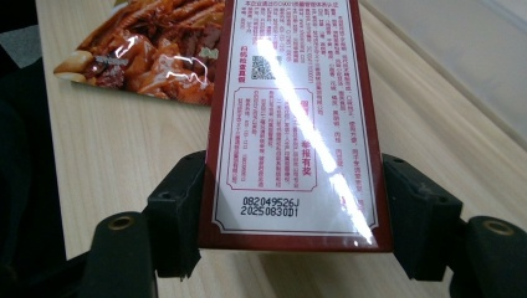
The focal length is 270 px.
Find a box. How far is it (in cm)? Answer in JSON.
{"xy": [295, 191], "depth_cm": 7.4}
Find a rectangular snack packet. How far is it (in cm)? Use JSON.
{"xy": [147, 55], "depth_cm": 18.0}
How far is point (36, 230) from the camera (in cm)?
20.7
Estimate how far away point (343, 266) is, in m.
0.122
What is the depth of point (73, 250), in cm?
13.8
